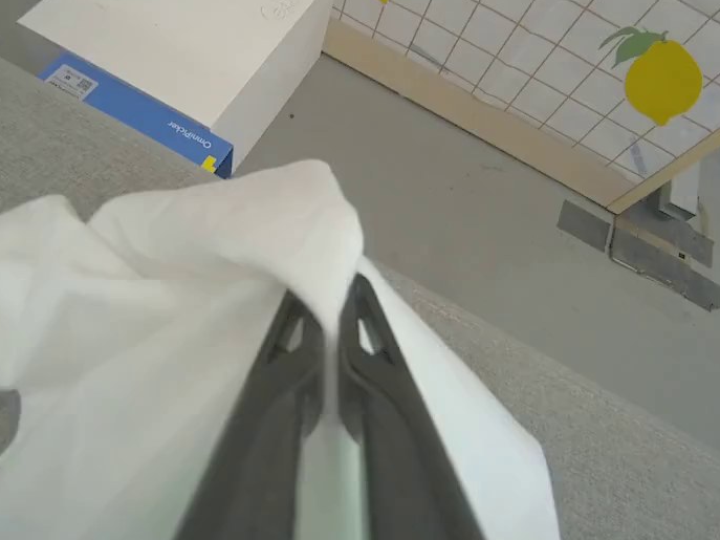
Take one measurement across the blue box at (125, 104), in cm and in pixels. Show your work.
Real size ≈ 20.2 cm
Opposite edges: (51, 63), (231, 162)
Size in pixels = √((231 − 51)² + (162 − 63)²) = 205 px
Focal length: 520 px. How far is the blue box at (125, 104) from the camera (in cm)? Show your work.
Depth = focal length × real size / size in pixels = 520 × 20.2 / 205 = 51.2 cm
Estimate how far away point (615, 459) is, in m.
0.21
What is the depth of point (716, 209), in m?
0.77
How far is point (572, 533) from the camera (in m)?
0.18
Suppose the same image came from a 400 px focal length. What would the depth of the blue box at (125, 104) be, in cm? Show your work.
Depth = focal length × real size / size in pixels = 400 × 20.2 / 205 = 39.4 cm
